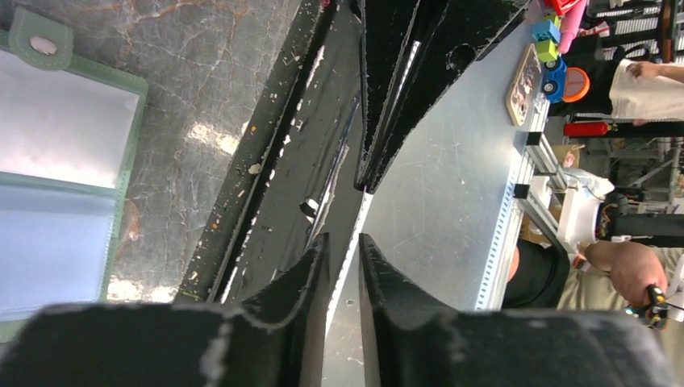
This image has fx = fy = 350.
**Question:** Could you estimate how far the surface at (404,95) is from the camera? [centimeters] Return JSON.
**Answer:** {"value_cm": 13.0}

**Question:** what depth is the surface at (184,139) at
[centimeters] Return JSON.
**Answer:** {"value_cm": 24.1}

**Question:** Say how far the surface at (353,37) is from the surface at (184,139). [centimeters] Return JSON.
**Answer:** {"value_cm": 19.3}

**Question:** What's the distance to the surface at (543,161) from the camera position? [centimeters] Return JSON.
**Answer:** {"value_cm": 73.0}

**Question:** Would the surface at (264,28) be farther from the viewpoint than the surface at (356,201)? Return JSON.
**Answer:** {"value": false}

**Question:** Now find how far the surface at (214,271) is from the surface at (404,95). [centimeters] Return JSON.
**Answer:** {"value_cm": 21.2}

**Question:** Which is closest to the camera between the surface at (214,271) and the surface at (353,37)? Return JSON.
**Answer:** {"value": "surface at (214,271)"}

